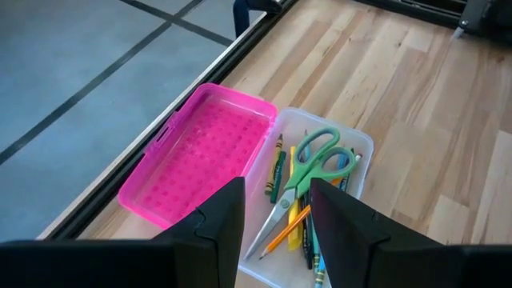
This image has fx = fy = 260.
Numbering the items starting from the image's left edge, which gets number 1, the green crayon seen at [277, 166] or the open pink lid seen at [200, 152]?
the open pink lid

If you subtract the horizontal image position of the open pink lid seen at [200, 152] from that of the green crayon seen at [277, 166], measured from the left edge, is the result positive?
yes

